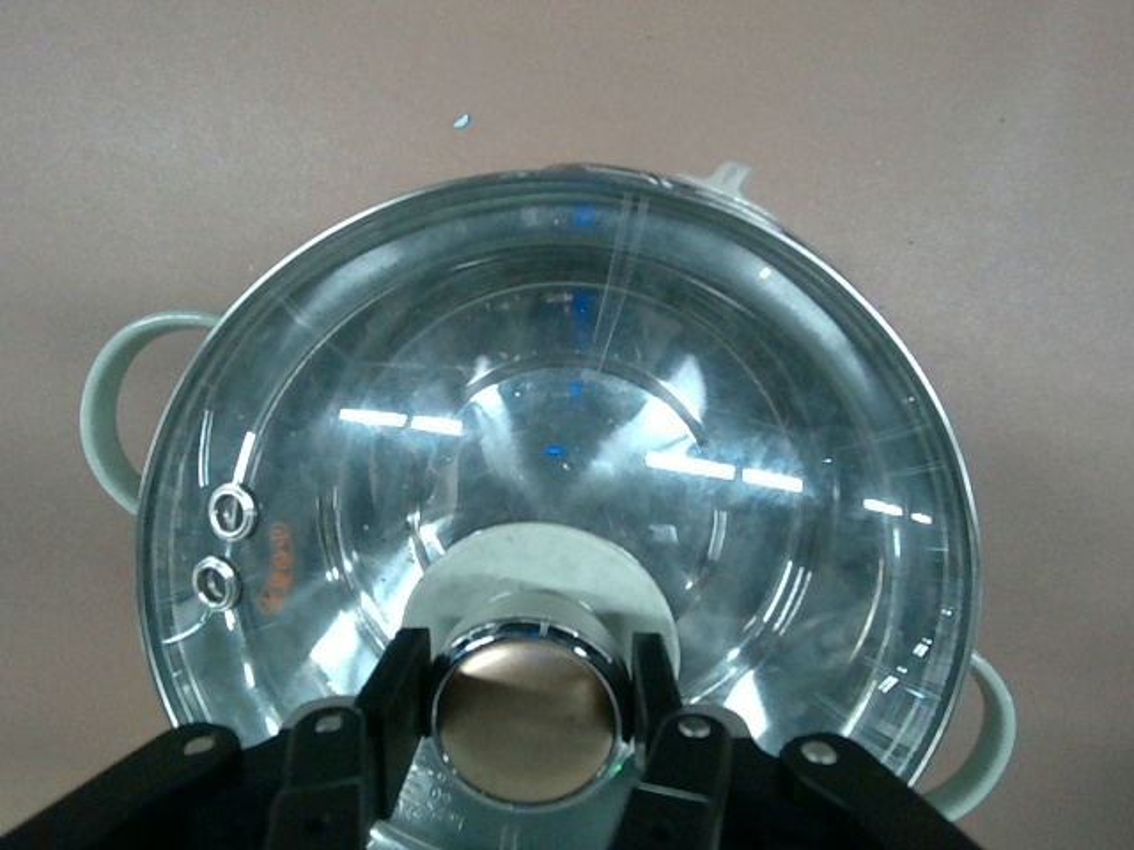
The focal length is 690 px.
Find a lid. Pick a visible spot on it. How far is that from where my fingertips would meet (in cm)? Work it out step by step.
Where the fingertips would meet: pixel (529, 692), depth: about 16.4 cm
Lid: pixel (605, 353), depth: about 21.3 cm
Forward = object depth - fingertip depth = 21.3 - 16.4 = 4.9 cm
Right of the fingertips: about 2.0 cm
Down from the fingertips: about -8.7 cm
Straight-line distance = sqrt(forward^2 + right^2 + down^2) = sqrt(4.9^2 + 2.0^2 + (-8.7)^2) = 10.2 cm
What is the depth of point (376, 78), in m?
0.300
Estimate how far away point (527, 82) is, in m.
0.299
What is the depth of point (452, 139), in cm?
30.4
